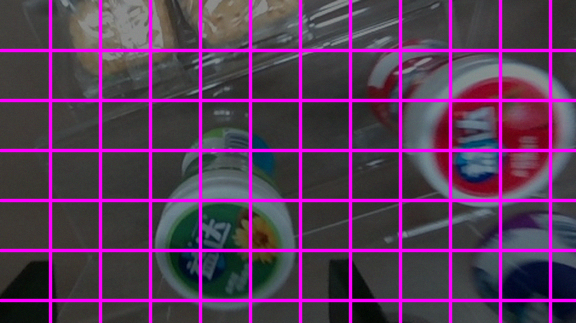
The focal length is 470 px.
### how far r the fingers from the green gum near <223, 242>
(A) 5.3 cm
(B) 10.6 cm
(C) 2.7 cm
C

